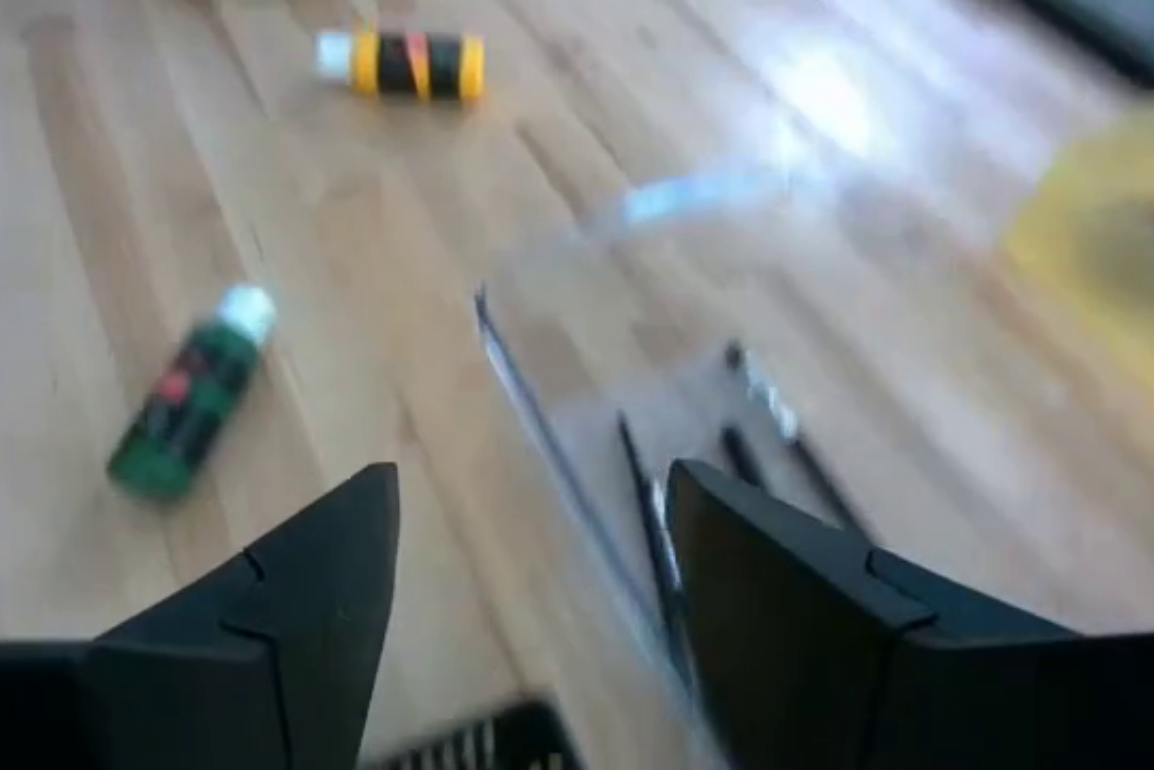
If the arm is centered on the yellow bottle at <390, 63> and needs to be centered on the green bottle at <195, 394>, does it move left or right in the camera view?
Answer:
Left
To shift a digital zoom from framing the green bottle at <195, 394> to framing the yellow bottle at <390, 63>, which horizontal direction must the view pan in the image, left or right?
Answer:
Right
